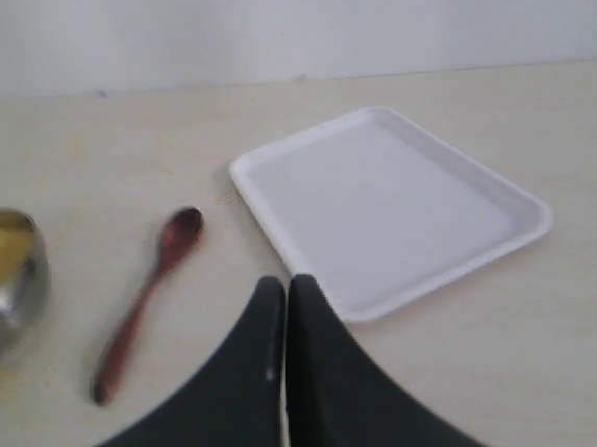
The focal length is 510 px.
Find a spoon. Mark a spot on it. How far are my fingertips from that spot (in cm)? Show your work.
Where the fingertips would meet: pixel (287, 311), depth ≈ 12.0 cm
Spoon: pixel (181, 232), depth ≈ 45.8 cm
Forward = object depth - fingertip depth = 45.8 - 12.0 = 33.8 cm
Right of the fingertips ≈ -9.6 cm
Down from the fingertips ≈ 2.0 cm
Distance = sqrt(forward^2 + right^2 + down^2) = sqrt(33.8^2 + (-9.6)^2 + 2.0^2) = 35.2 cm
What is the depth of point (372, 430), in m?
0.062
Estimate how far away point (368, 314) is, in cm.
34.5
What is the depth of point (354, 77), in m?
0.687
